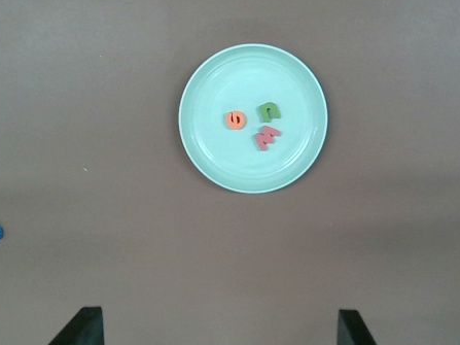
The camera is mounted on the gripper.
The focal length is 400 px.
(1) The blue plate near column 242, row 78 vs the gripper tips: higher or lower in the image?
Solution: Higher.
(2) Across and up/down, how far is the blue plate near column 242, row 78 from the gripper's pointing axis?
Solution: Right 0.3 cm; up 14.3 cm.
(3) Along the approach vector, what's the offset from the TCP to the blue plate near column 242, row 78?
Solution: 39.6 cm.
